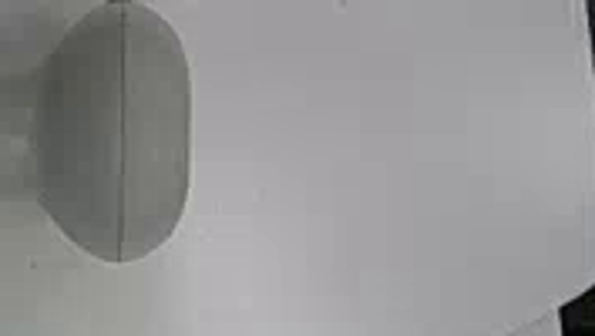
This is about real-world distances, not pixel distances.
The Euclidean distance from pixel (398, 52) to pixel (445, 112) measures 0.044 m.
Out of pixel (213, 189) and pixel (411, 129), closest to the camera is pixel (213, 189).
The picture puts pixel (398, 52) at a depth of 0.353 m.
Pixel (257, 273) lies at roughly 0.293 m from the camera.
The range from the camera to pixel (236, 38) is 0.285 m.
Looking through the camera, pixel (445, 112) is about 0.377 m away.
The distance separating pixel (236, 38) and pixel (213, 189) is roughly 0.060 m.
Straight-line distance, pixel (455, 300) to pixel (411, 129): 0.090 m.
